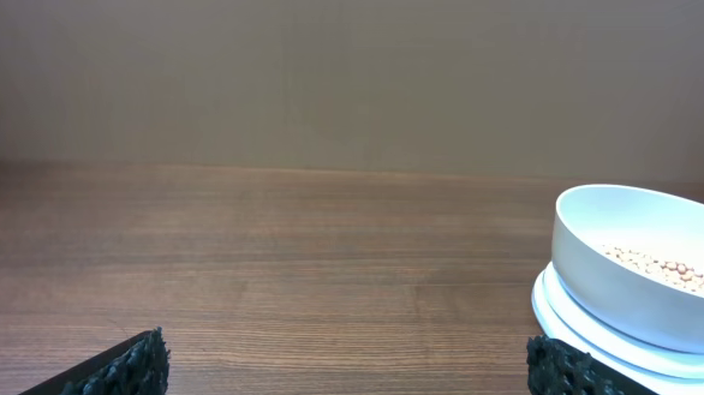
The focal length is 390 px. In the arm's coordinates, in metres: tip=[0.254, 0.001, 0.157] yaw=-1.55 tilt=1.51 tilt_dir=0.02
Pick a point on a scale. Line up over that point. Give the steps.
Scale: at (597, 339)
Where the gripper would land: below the image
Gap right in the image ≈ 0.184 m
Gap up in the image ≈ 0.139 m
Image right, in the arm's axes = (cos(yaw), sin(yaw)) = (cos(-1.55), sin(-1.55)) = (0.021, -1.000)
Image up, in the arm's axes = (-sin(yaw), cos(yaw)) = (1.000, 0.021)
Move = gap right · image right + gap up · image up = 0.184 · (0.021, -1.000) + 0.139 · (1.000, 0.021) = (0.143, -0.181) m
Target = tip + move = (0.254, 0.001) + (0.143, -0.181) = (0.397, -0.180) m
Distance to move = √(0.143² + (-0.181)²) = 0.231 m
Lined up before moving (within 0.02 m)? 0.231 ≥ 0.02, so no
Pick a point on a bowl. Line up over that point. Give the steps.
Bowl: at (645, 282)
Where the gripper would land: below the image
Gap right in the image ≈ 0.186 m
Gap up in the image ≈ 0.126 m
Image right, in the arm's axes = (cos(yaw), sin(yaw)) = (cos(-1.55), sin(-1.55)) = (0.021, -1.000)
Image up, in the arm's axes = (-sin(yaw), cos(yaw)) = (1.000, 0.021)
Move = gap right · image right + gap up · image up = 0.186 · (0.021, -1.000) + 0.126 · (1.000, 0.021) = (0.130, -0.183) m
Target = tip + move = (0.254, 0.001) + (0.130, -0.183) = (0.384, -0.182) m
Distance to move = √(0.130² + (-0.183)²) = 0.224 m
Lined up before moving (within 0.02 m)? 0.224 ≥ 0.02, so no
